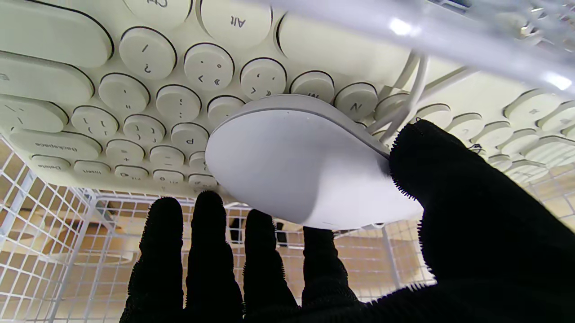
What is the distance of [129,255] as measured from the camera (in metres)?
0.392

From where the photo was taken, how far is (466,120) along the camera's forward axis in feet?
0.353
